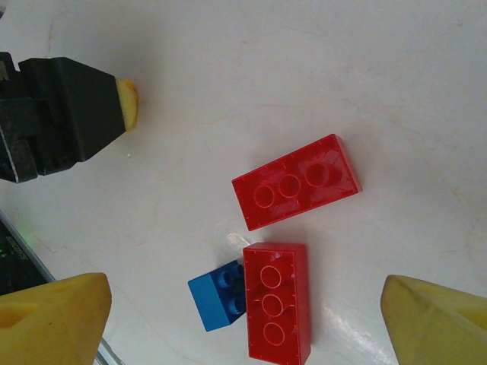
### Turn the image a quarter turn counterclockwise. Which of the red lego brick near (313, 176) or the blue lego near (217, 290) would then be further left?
The red lego brick.

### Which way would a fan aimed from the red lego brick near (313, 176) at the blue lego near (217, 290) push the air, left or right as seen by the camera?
Left.

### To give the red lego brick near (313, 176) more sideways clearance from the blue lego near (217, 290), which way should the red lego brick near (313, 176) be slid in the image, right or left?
Right.

